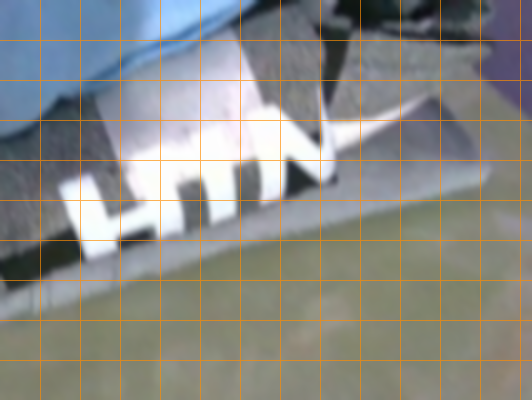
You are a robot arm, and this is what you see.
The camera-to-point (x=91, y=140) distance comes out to 18.2 cm.
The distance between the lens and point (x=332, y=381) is 21.4 cm.
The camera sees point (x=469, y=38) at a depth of 20.7 cm.
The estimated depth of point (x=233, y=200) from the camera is 20.3 cm.
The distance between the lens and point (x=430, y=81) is 21.2 cm.
